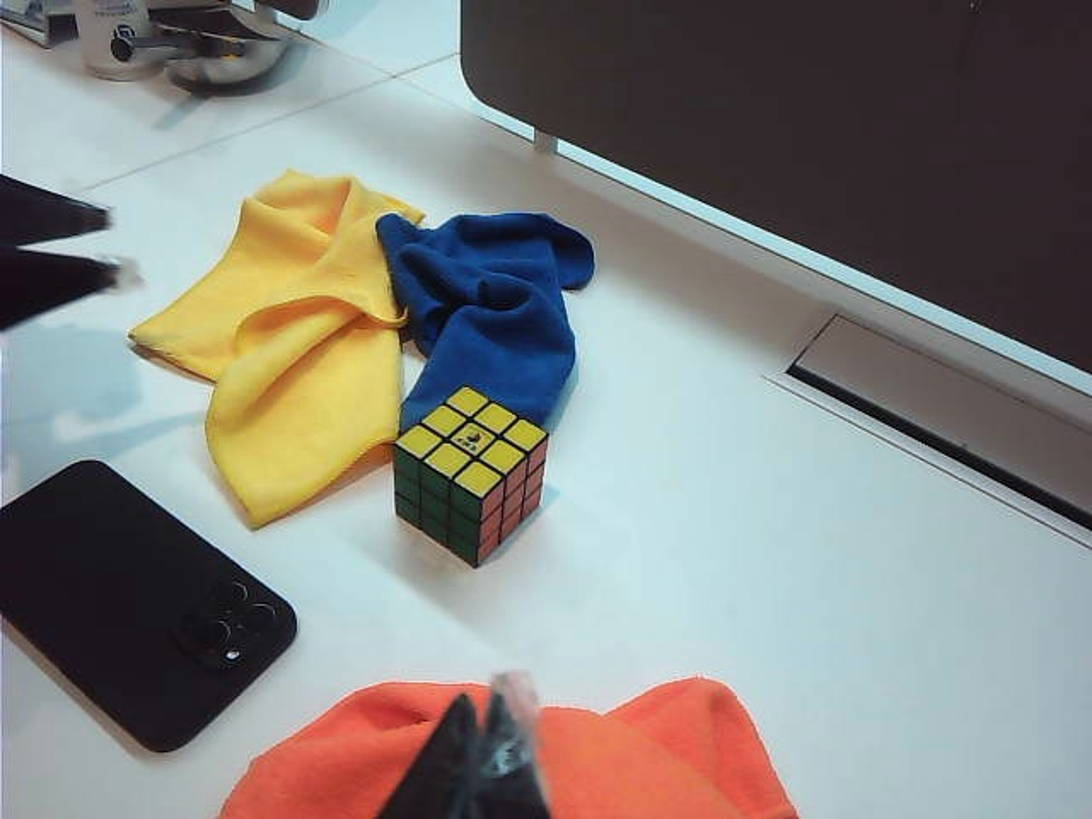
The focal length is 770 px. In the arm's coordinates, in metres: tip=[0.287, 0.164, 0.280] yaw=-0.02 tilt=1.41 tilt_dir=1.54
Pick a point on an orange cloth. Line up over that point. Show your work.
Orange cloth: at (683, 751)
Spot straight below the gripper: below the picture
Gap right in the picture ≈ 0.084 m
Gap up in the picture ≈ 0.103 m
Picture right, in the arm's axes = (cos(yaw), sin(yaw)) = (cos(-0.02), sin(-0.02)) = (1.000, -0.020)
Picture up, in the arm's axes = (-sin(yaw), cos(yaw)) = (0.020, 1.000)
Move = gap right × picture right + gap up × picture up = 0.084 × (1.000, -0.020) + 0.103 × (0.020, 1.000) = (0.086, 0.101) m
New position = tip + move = (0.287, 0.164) + (0.086, 0.101) = (0.373, 0.265) m
Distance to move = √(0.086² + 0.101²) = 0.133 m
Already lined up (within 0.02 m)? 0.133 ≥ 0.02, so no
